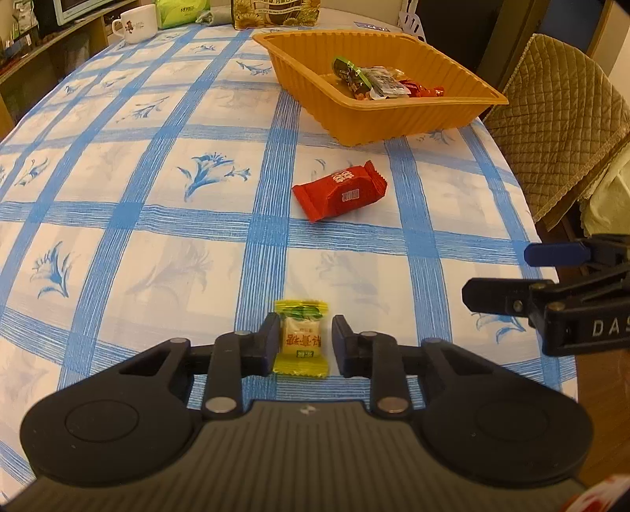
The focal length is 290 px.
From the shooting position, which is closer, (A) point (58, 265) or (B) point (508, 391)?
(B) point (508, 391)

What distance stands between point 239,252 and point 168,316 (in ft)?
0.215

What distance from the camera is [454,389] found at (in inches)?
2.40

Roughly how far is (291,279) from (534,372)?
209mm

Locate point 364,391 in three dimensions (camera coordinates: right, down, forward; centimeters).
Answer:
(3.4, 8.5, 15.7)

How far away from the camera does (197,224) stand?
21.0cm

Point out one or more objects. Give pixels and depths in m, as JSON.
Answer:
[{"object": "red packet", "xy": [340, 190], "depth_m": 0.206}, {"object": "yellow candy", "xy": [301, 340], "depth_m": 0.151}]

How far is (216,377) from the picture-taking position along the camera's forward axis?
0.071m

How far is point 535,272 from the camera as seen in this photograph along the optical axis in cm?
21.7

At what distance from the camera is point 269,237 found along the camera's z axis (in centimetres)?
20.9

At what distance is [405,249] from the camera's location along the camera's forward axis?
0.709 ft

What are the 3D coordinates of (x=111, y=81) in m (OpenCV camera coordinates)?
(-0.324, -0.277, 0.347)

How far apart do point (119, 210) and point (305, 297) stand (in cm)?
17.1

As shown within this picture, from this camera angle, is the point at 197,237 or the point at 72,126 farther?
the point at 72,126

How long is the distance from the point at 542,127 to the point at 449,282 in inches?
28.98

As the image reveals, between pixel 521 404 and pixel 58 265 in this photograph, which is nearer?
pixel 521 404

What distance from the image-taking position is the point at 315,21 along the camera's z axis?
21.00 inches

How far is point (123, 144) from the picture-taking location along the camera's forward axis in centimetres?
25.6
